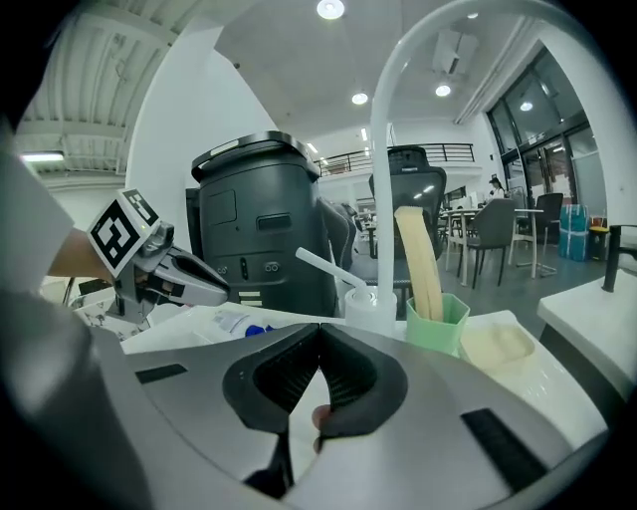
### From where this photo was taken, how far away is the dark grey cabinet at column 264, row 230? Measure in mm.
512 mm

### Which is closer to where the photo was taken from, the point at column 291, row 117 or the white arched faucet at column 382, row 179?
the white arched faucet at column 382, row 179

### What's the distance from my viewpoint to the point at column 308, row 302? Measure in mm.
564 mm

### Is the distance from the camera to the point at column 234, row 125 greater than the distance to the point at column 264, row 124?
nope

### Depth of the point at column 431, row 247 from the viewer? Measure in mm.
163 mm

